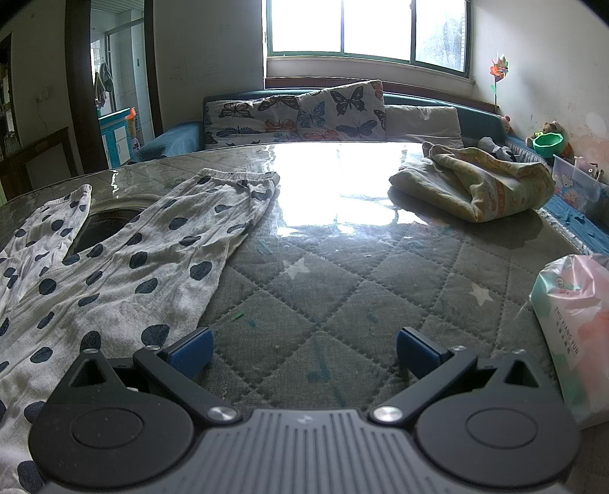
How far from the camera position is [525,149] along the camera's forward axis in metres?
1.462

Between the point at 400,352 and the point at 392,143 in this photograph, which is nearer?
the point at 400,352

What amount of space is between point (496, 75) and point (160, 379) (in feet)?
8.613

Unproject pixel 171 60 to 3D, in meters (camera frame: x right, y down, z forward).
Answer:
(-0.939, -1.422, 1.444)

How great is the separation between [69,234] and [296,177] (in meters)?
0.313

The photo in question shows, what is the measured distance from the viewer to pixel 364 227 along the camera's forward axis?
26.6cm

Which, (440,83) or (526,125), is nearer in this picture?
(526,125)

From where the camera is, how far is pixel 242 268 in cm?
21.7

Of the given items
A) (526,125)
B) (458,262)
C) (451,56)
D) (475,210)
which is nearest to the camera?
(458,262)

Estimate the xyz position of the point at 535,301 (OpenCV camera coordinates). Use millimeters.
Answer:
(179, 30, 166)

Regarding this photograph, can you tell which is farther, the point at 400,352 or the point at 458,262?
the point at 458,262

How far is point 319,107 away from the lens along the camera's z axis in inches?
61.19

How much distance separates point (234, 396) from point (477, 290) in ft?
0.624

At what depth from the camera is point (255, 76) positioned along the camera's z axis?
1.615m

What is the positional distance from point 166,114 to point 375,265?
210.4cm

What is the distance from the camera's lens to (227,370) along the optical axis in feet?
0.478

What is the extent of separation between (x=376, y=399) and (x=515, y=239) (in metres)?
0.252

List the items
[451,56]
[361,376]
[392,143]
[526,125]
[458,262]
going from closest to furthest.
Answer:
1. [361,376]
2. [458,262]
3. [392,143]
4. [526,125]
5. [451,56]

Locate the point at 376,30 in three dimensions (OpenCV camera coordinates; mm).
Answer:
(663, -2174, 1925)

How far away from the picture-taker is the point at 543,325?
0.150 m

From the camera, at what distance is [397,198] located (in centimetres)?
32.0

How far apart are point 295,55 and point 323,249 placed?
2526 mm

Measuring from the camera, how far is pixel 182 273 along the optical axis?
0.675 feet
